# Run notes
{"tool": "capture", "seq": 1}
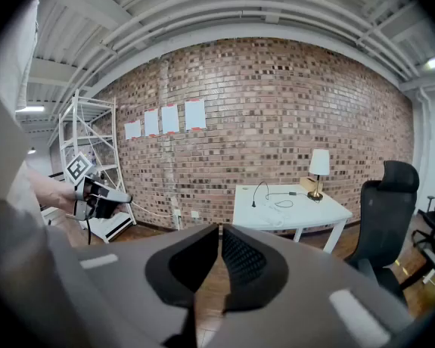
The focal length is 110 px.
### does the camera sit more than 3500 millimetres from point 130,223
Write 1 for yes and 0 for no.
0

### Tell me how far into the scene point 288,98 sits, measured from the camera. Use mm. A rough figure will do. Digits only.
844

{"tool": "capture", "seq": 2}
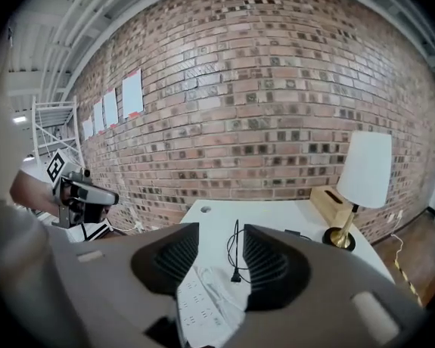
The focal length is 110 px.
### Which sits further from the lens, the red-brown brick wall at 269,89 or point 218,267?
red-brown brick wall at 269,89

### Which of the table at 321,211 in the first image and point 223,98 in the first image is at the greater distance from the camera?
point 223,98 in the first image

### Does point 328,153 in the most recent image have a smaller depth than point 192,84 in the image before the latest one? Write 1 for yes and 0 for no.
1

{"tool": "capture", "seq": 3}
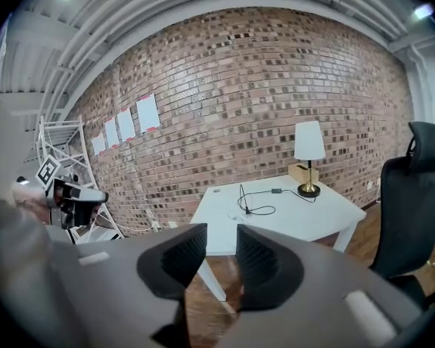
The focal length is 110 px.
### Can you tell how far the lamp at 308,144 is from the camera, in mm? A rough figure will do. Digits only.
429

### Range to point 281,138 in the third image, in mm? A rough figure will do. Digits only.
758

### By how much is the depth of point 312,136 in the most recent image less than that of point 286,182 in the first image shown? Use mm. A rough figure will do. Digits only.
650

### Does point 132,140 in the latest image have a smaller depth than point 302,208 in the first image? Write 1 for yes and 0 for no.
0

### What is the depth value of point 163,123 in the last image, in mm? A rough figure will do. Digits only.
845

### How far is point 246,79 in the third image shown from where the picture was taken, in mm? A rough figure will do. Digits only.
661

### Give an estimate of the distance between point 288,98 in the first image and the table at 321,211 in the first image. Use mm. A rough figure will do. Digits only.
1012

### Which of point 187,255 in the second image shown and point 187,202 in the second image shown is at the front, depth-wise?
point 187,255 in the second image shown

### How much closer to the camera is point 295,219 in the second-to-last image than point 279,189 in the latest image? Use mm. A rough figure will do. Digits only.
187

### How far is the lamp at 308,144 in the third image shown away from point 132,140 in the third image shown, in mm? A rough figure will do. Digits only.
1347

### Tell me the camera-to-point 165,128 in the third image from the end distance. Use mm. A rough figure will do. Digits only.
1145

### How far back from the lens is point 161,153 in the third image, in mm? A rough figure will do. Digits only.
926

